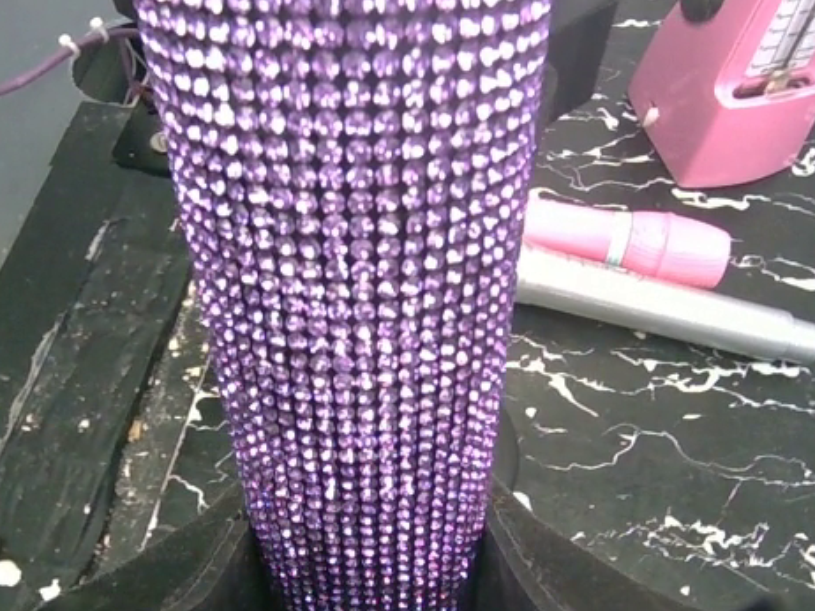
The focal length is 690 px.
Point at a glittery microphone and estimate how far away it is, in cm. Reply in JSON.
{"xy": [350, 103], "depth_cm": 5.5}
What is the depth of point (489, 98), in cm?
5.8
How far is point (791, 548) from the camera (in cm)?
37.5
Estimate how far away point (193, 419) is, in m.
0.404
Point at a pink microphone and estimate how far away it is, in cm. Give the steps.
Position in the image: (658, 244)
Endpoints: (620, 268), (631, 212)
Apparent span = sqrt((631 - 620)^2 + (268 - 212)^2) = 57 px
Actual span ≈ 3.5 cm
Depth = focal length * actual span / apparent span = 690 * 3.5 / 57 = 42.4 cm
